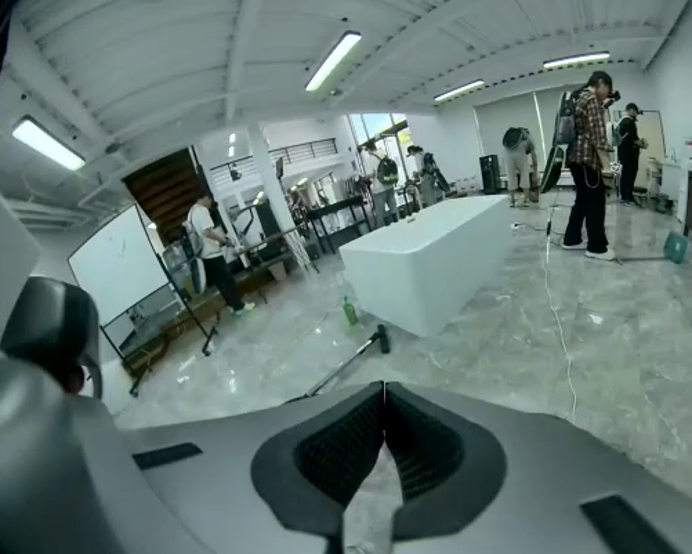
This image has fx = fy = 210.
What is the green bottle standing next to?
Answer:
The large white tub
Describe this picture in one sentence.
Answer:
A wide-angle view over a dark gripper shows a bright room with a shiny tiled floor, a large white tub in the middle, and several people wearing backpacks standing around.
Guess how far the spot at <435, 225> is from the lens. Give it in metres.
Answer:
1.26 metres
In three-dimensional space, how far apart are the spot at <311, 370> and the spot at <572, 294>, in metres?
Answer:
1.84 metres
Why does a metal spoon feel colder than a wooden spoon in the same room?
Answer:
Metal conducts heat away from your hand faster than wood does.
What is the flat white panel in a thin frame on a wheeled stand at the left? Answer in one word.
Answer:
Whiteboard
